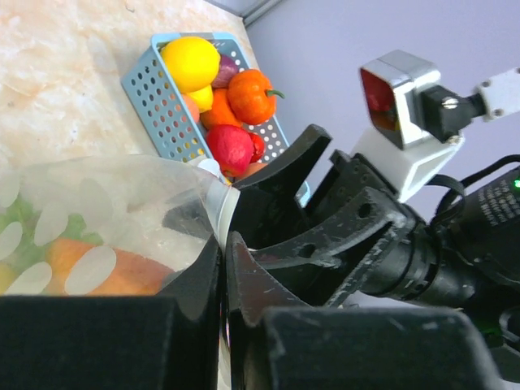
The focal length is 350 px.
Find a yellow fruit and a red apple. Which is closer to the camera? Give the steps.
Yellow fruit: pixel (190, 56), depth: about 42.0 cm
Red apple: pixel (228, 138), depth: about 49.8 cm
Depths: 42.0 < 49.8
Answer: yellow fruit
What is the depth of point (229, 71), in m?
0.532
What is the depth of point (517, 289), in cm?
21.9
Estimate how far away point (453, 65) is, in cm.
63.2
